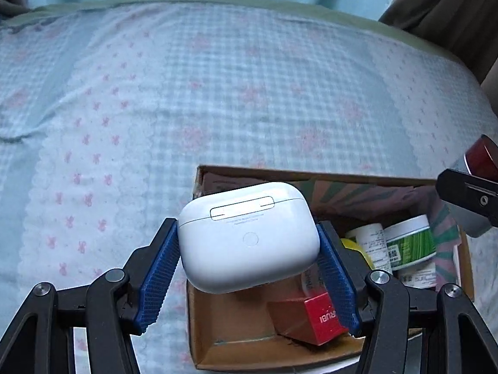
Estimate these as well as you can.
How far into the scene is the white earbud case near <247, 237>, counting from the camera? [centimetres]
9

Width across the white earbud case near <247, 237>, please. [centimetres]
5

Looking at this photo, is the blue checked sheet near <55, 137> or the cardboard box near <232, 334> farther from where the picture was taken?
blue checked sheet

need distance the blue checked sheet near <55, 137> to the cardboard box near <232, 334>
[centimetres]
36

